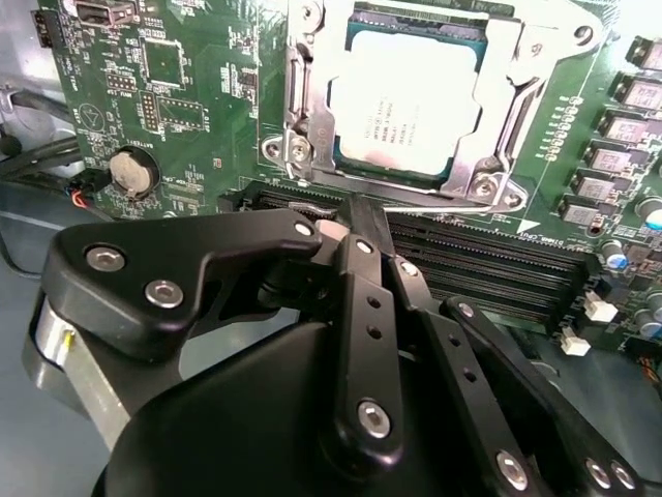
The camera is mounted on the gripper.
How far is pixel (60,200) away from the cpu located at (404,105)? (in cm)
Roughly 20.5 cm in a straight line.
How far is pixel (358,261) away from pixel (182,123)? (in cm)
Roughly 10.5 cm in a straight line.
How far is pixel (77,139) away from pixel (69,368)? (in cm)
Roughly 15.3 cm in a straight line.
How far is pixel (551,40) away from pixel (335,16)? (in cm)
Roughly 6.5 cm in a straight line.
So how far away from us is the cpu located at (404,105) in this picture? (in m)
Looks like 0.136 m.
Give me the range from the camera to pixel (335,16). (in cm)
Roughly 12.7 cm from the viewpoint.
